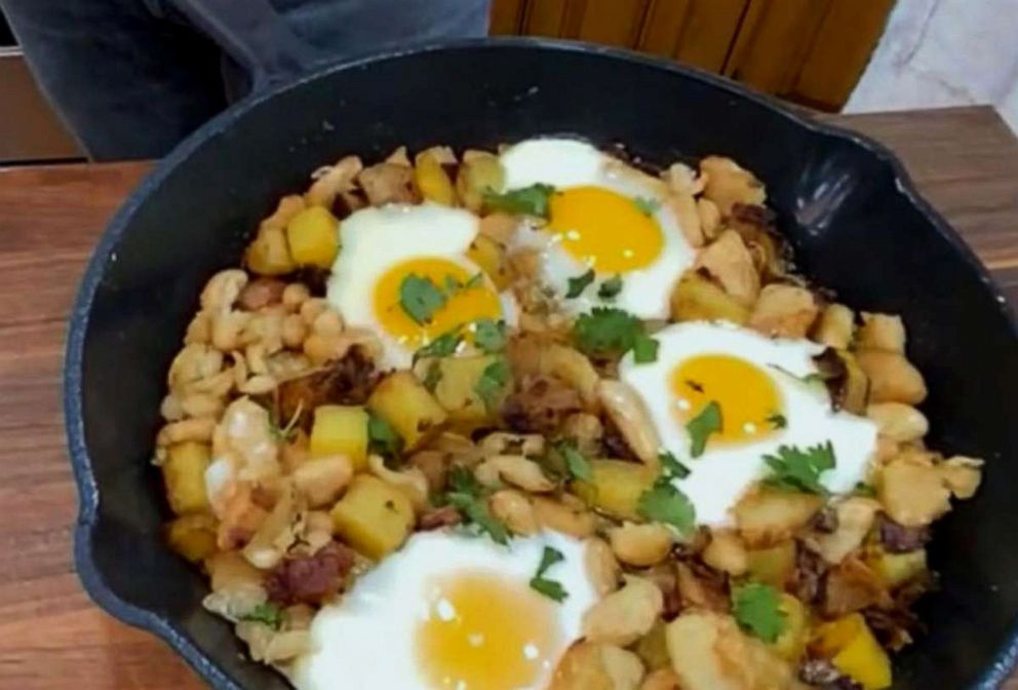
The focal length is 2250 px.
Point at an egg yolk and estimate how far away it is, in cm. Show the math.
Position in the image: (449, 301)
Opposite edges: (375, 305), (498, 296)
Size in pixels = √((498 − 375)² + (305 − 296)²) = 123 px
Actual size ≈ 4.0 cm
Distance from the camera = focal length × actual size ÷ size in pixels = 2250 × 4.0 ÷ 123 = 73.2 cm
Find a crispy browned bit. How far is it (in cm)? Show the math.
Position in the image: (328, 385)
Opposite edges: (278, 407), (374, 367)
Size in pixels = √((374 − 278)² + (407 − 367)²) = 104 px
Actual size ≈ 3.2 cm
Distance from the camera = focal length × actual size ÷ size in pixels = 2250 × 3.2 ÷ 104 = 69.2 cm
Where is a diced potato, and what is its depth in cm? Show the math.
Position in the image: (774, 515)
Opposite edges: (738, 525), (822, 502)
Size in pixels = √((822 − 738)² + (525 − 502)²) = 87 px
Actual size ≈ 2.7 cm
Distance from the camera = focal length × actual size ÷ size in pixels = 2250 × 2.7 ÷ 87 = 69.8 cm
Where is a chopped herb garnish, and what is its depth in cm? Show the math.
Position in the image: (614, 334)
Opposite edges: (573, 323), (657, 346)
Size in pixels = √((657 − 573)² + (346 − 323)²) = 87 px
Actual size ≈ 2.9 cm
Distance from the camera = focal length × actual size ÷ size in pixels = 2250 × 2.9 ÷ 87 = 75.0 cm
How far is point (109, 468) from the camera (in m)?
0.659
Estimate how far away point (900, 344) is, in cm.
75.1
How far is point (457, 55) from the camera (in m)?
0.749
